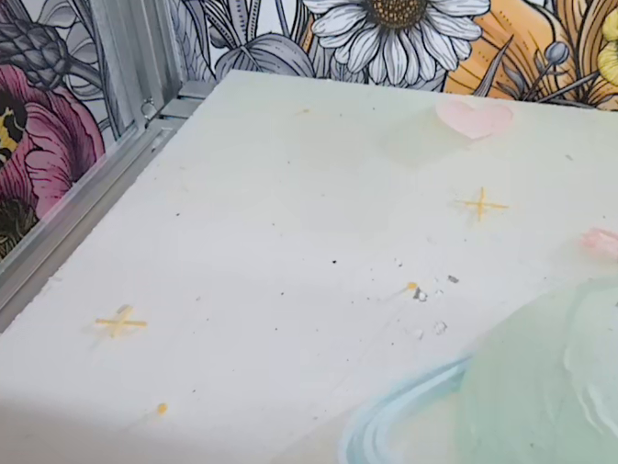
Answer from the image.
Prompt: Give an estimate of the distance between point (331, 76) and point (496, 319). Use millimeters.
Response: 252

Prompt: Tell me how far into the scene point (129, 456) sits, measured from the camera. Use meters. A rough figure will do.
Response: 0.23

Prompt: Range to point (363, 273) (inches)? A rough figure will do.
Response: 12

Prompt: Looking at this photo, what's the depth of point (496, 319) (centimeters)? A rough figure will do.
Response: 27

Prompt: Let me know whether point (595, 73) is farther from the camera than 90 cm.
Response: nope

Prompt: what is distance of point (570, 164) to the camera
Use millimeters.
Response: 355

